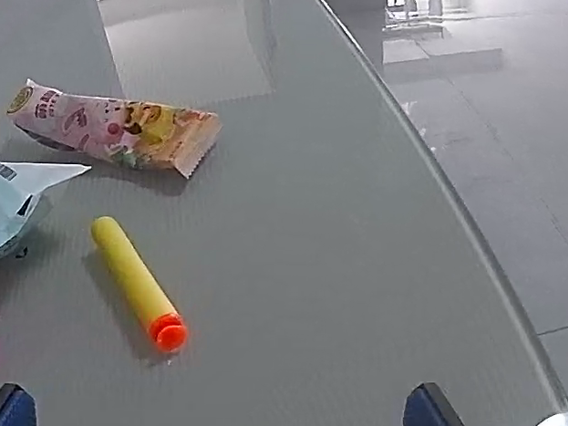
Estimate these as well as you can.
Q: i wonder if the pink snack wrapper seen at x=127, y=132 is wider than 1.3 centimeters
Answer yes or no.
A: Yes.
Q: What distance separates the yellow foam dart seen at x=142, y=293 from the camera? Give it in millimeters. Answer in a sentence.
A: In camera coordinates, the yellow foam dart seen at x=142, y=293 has a depth of 200 millimeters.
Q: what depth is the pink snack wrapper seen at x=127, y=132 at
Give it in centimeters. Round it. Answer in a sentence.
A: Looking through the camera, the pink snack wrapper seen at x=127, y=132 is about 27 centimeters away.
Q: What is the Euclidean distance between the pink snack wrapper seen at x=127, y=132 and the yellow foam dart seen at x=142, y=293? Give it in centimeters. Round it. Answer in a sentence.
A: The Euclidean distance from the pink snack wrapper seen at x=127, y=132 to the yellow foam dart seen at x=142, y=293 measures 10 centimeters.
